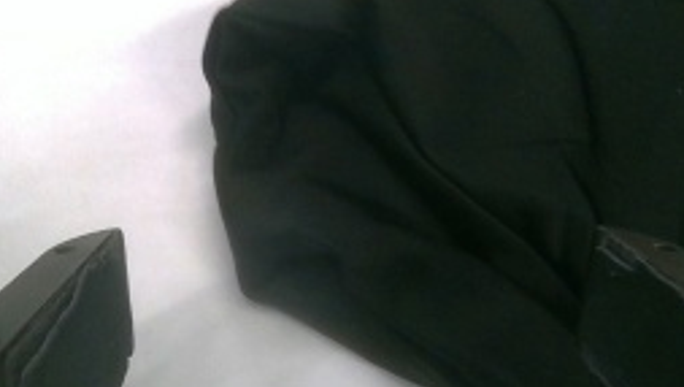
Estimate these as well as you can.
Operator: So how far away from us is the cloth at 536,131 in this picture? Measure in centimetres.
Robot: 16.5 centimetres
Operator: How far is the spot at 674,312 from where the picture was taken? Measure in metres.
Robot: 0.079 metres
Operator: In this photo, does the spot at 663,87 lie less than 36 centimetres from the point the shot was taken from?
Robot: yep
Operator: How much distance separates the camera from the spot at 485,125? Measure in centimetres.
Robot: 15.9 centimetres
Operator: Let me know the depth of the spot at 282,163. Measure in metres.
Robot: 0.129 metres
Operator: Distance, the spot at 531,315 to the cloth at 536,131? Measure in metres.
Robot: 0.057 metres
